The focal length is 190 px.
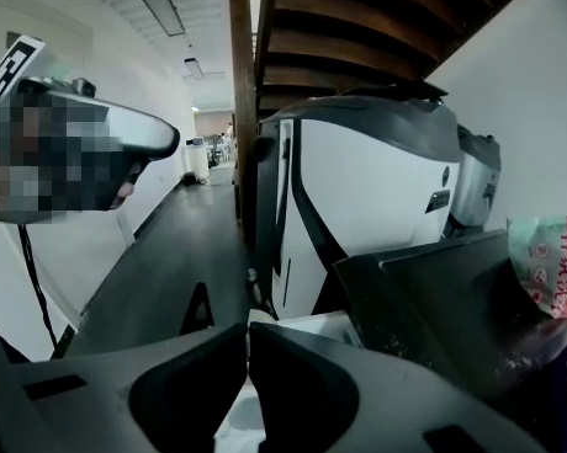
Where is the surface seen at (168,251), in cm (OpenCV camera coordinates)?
(-104.4, 23.0, 147.6)

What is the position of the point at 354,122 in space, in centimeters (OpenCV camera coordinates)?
(15.1, -21.2, 35.6)

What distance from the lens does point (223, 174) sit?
3.968 metres

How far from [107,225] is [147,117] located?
173.7 centimetres

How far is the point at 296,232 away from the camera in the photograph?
22.47 inches

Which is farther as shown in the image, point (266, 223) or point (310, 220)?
point (266, 223)

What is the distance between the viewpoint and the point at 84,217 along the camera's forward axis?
87.6cm

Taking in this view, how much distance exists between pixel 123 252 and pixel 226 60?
148.79 inches

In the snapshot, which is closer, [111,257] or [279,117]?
[279,117]

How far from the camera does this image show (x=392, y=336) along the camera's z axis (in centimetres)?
13.2

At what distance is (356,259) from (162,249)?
177.5cm

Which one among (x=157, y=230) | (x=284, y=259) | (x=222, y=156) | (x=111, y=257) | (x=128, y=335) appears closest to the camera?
(x=284, y=259)

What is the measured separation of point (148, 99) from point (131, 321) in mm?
2766

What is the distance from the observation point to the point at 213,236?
175.5 cm

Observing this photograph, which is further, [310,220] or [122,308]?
[122,308]

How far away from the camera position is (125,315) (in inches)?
32.94

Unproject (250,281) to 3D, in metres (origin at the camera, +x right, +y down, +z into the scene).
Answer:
(-0.217, 0.377, 1.224)

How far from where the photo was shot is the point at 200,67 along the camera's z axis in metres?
2.731

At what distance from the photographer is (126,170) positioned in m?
0.115

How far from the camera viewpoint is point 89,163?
0.088 m

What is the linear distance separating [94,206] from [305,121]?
0.471 m

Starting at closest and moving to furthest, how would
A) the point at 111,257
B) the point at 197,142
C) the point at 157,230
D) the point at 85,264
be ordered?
1. the point at 85,264
2. the point at 111,257
3. the point at 157,230
4. the point at 197,142

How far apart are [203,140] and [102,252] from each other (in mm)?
3588
